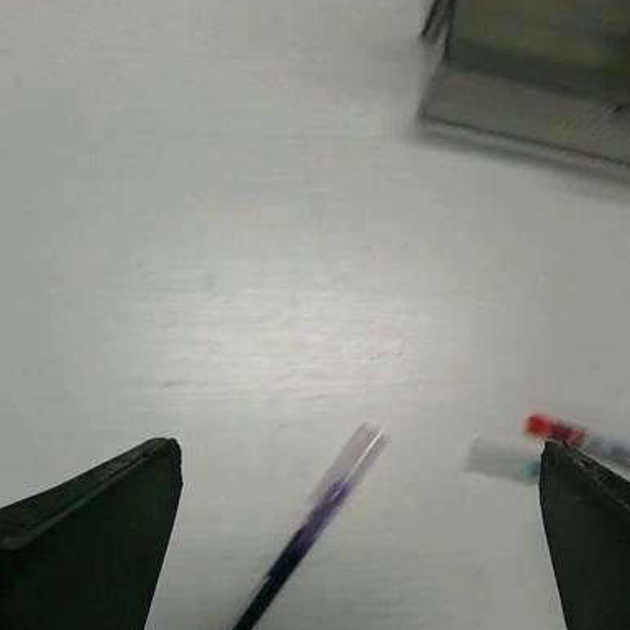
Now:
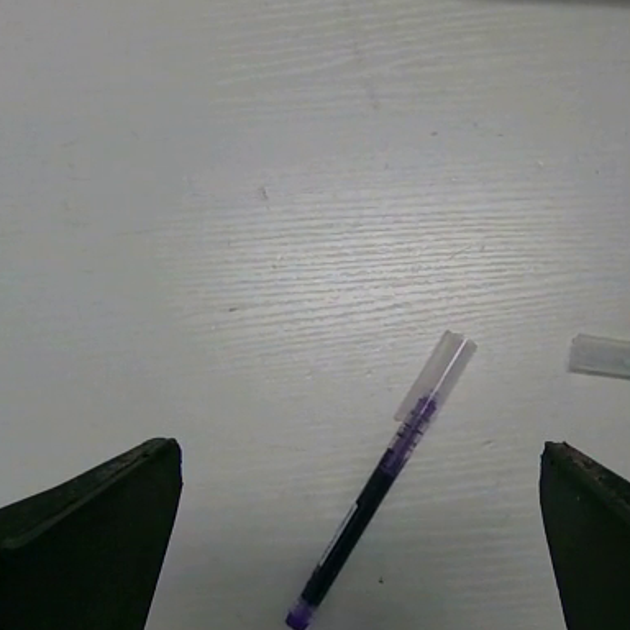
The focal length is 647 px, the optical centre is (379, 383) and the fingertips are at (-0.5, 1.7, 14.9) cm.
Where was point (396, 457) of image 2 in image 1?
[307, 536]
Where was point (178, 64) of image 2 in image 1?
[146, 161]
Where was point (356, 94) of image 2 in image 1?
[303, 207]
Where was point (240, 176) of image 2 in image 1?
[189, 267]
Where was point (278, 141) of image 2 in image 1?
[227, 240]
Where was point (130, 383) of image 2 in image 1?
[61, 445]
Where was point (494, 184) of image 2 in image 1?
[416, 299]
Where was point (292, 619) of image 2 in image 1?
out of view
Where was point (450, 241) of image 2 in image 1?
[373, 344]
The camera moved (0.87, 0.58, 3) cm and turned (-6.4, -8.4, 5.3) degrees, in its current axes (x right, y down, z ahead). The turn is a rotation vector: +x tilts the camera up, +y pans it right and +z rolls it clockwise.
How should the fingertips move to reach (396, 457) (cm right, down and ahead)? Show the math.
Match in image 1: (307, 536)
Lens distortion: small
Without the rotation = (307, 536) rotated by (6.4, 8.4, -5.3) degrees = (413, 462)
Shift in x = 413 - 396 = 17 px
Pixels from centre = 413 - 379 = 34 px
Depth = (focal length * move right - pixels from centre * move ahead) / shift = (647 * 0.87 - 34 * 3) / 17 = (562.89 - 102) / 17 = 460.89 / 17 = 27.1 cm
Right of the camera = (x - centre x) * depth / focal length = (396 - 379) * 27.1 / 647 = 0.7 cm
Down from the camera = (y - centre y) * depth / focal length = (457 - 383) * 27.1 / 647 = 3.1 cm
From the fingertips = (right, down, depth) - fingertips = (0.7, 3.1, 27.1) - (-0.5, 1.7, 14.9) = (1.2, 1.4, 12.2) cm
Is that point where the fingertips would close? no
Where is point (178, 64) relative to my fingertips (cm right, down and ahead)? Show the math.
Match in image 1: (146, 161)
Lens distortion: small
Without the rotation = (146, 161) rotated by (6.4, 8.4, -5.3) degrees = (218, 107)
Shift in y = 107 - 64 = 43 px
Pixels from centre = 107 - 383 = -276 px
Depth = (focal length * move down - pixels from centre * move ahead) / shift = (647 * 0.58 - (-276) * 3) / 43 = (375.26 - (-828)) / 43 = 1203.26 / 43 = 28.0 cm
Right of the camera: about -8.8 cm
Down from the camera: about -13.9 cm
From the fingertips = (right, down, depth) - fingertips = (-8.8, -13.9, 28.0) - (-0.5, 1.7, 14.9) = (-8.3, -15.6, 13.1) cm
Is that point where the fingertips would close? no
